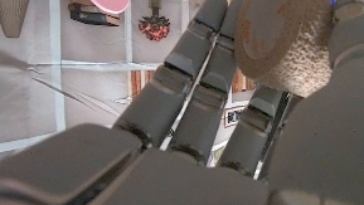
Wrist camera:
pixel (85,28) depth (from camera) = 738 millimetres
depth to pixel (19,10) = 663 millimetres
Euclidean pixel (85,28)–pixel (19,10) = 122 millimetres
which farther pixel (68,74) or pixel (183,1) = Pixel (183,1)
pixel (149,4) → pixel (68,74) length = 269 millimetres
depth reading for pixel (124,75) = 815 millimetres
